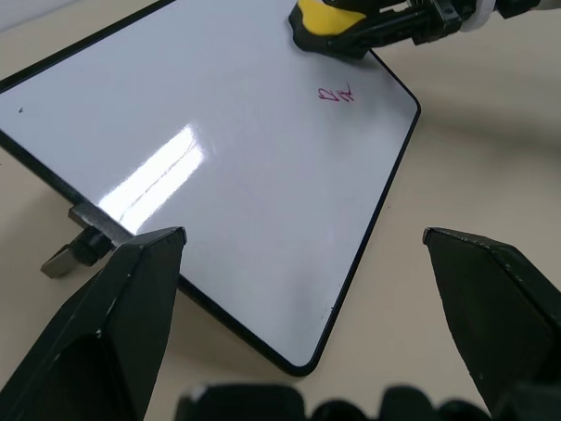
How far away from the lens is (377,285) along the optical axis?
225 millimetres

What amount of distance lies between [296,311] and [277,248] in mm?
35

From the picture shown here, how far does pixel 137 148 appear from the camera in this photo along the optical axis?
0.575ft

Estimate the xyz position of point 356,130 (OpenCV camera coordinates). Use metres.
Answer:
(0.059, -0.062, 0.280)

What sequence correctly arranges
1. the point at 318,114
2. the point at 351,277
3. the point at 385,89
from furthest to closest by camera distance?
the point at 385,89 → the point at 318,114 → the point at 351,277

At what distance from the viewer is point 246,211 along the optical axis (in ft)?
0.654

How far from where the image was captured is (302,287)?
0.203 meters

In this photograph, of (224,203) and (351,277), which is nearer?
(224,203)

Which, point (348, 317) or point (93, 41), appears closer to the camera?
point (93, 41)

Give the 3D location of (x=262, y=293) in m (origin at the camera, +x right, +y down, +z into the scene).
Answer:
(-0.009, 0.043, 0.188)

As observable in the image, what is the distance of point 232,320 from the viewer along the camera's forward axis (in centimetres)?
17.3

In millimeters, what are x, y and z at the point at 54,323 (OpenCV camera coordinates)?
(-38, 19, 60)

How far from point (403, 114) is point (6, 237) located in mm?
330

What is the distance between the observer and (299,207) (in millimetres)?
222

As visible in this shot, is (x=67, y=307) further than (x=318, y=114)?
No

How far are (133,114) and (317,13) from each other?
0.172 metres

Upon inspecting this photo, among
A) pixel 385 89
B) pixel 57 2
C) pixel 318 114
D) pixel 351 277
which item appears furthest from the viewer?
pixel 57 2

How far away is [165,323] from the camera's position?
8.6cm

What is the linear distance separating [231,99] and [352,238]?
0.383 ft

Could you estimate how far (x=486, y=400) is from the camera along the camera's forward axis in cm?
7.5

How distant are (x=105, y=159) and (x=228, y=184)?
0.063m

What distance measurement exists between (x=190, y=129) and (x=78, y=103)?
0.180 feet

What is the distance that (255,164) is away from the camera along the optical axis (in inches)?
8.44
